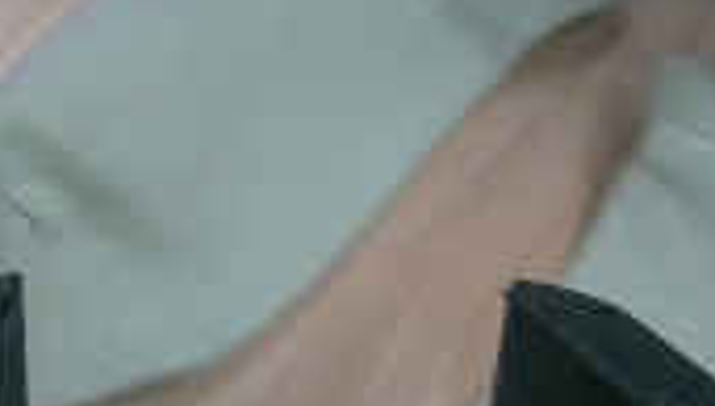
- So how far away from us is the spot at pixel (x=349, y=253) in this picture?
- 0.175 meters
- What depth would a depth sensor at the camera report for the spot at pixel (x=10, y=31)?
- 0.180 meters
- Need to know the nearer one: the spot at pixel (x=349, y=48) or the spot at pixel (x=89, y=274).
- the spot at pixel (x=89, y=274)
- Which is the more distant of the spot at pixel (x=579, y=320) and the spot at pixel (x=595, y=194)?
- the spot at pixel (x=595, y=194)
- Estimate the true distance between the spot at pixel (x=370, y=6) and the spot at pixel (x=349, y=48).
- 0.015 meters
